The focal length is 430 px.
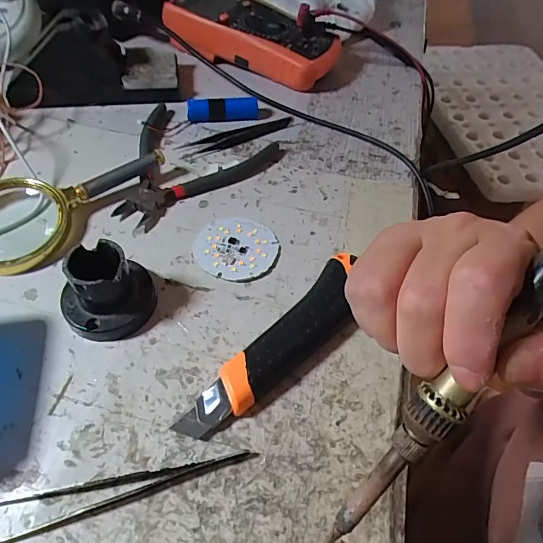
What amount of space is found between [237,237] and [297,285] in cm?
6.0

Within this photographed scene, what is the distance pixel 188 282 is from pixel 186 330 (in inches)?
1.50

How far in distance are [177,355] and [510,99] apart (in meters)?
1.107

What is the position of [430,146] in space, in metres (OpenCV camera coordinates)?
(0.348, -0.274, 0.949)

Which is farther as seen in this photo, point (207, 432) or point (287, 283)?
point (287, 283)

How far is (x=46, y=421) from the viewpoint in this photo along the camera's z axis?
0.240 m

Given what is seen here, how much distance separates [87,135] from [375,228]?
0.894 feet

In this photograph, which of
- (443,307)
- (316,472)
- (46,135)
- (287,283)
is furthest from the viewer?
(46,135)

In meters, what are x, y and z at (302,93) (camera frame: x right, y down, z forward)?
(0.033, -0.188, 0.457)

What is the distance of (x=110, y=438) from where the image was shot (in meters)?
0.236

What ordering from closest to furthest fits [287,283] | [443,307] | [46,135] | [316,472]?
[443,307], [316,472], [287,283], [46,135]

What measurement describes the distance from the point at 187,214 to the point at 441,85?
94.6 cm

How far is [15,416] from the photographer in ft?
0.792

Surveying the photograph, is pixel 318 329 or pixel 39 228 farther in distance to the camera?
pixel 39 228

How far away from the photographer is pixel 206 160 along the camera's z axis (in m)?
0.383

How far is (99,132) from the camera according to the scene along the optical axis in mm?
400

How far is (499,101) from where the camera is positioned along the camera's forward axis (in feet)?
3.394

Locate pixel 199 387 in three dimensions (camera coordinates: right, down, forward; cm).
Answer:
(-4.2, 6.9, 25.6)

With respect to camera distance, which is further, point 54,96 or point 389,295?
point 54,96

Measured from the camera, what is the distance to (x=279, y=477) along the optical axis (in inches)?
8.94

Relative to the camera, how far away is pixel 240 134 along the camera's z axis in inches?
15.63

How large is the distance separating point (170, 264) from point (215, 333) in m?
0.065

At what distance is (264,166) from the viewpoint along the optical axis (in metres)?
0.379
